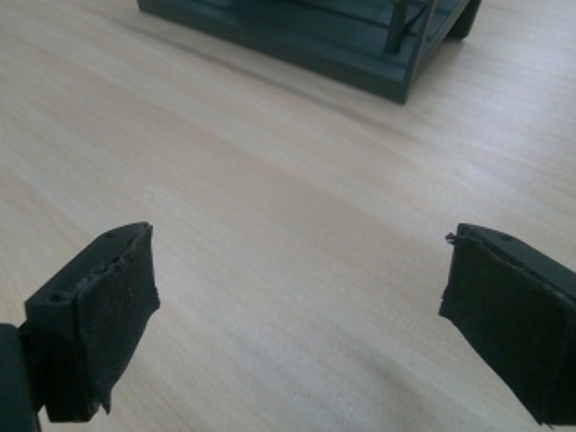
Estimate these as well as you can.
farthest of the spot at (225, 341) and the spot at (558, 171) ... The spot at (558, 171).
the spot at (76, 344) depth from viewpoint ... 61 mm.
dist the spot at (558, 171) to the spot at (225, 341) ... 173 mm.
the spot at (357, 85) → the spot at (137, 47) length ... 157 mm.
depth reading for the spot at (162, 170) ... 189 mm.
